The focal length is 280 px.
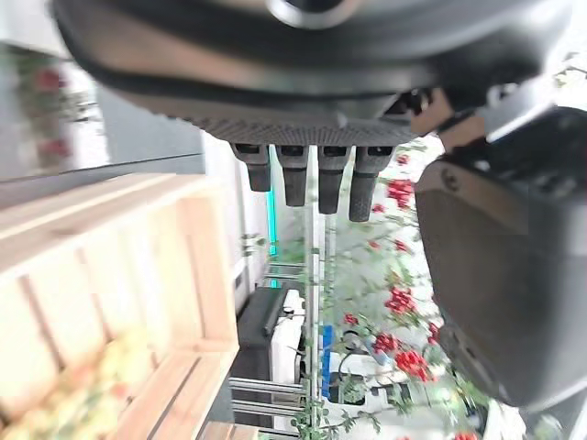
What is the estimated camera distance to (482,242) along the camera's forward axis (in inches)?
2.44

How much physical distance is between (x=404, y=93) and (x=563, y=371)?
0.237 ft

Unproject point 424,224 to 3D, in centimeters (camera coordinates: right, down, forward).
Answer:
(3.4, -0.2, 7.9)

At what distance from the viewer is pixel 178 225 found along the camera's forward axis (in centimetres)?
44.2

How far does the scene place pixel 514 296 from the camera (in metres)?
0.061

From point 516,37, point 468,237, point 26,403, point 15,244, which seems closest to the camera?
point 516,37

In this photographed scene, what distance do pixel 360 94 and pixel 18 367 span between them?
418 mm

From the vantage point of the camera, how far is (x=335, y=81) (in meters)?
0.049

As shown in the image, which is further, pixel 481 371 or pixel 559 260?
pixel 481 371

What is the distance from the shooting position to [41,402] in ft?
0.943

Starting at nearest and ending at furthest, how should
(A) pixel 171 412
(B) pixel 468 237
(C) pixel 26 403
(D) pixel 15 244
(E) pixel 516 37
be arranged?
(E) pixel 516 37 < (B) pixel 468 237 < (D) pixel 15 244 < (C) pixel 26 403 < (A) pixel 171 412

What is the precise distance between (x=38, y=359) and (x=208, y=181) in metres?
0.281

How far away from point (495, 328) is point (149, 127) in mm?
556

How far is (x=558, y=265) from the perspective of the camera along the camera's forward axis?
0.052 meters

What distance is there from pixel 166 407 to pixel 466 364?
1.592 ft

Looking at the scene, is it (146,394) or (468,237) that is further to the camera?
(146,394)

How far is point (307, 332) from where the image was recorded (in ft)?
3.059

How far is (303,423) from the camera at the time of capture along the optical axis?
1.071 m

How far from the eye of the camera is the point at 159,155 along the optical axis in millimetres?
500

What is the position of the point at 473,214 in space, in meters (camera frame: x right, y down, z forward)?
(0.037, -0.003, 0.062)

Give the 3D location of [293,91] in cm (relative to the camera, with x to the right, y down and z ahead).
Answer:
(-0.3, -2.5, 5.0)

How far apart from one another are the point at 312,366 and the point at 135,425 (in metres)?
0.657

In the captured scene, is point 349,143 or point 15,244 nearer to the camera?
point 349,143
